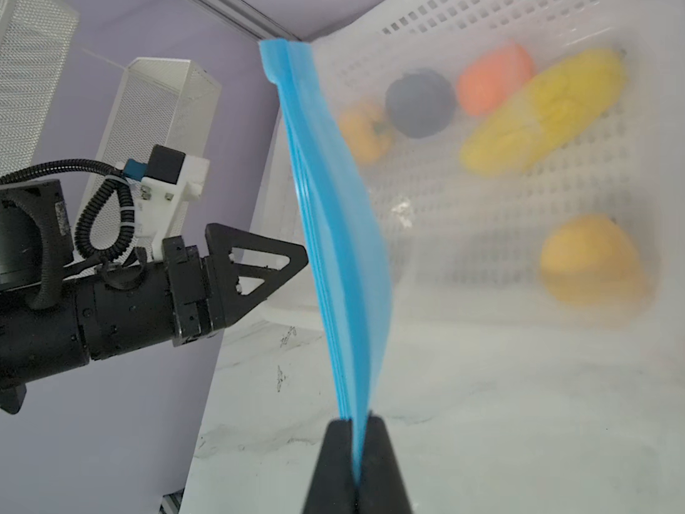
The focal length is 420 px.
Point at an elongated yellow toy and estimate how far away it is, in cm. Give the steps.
Position in the image: (566, 96)
Edges: (523, 86), (565, 142)
Size in the image = √((565 - 523)² + (142 - 86)²) = 70 px
True size ≈ 5.5 cm
Distance from the camera = focal length × true size / size in the image = 420 × 5.5 / 70 = 33.0 cm
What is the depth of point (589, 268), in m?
0.279
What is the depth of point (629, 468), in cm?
24.8
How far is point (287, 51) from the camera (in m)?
0.094
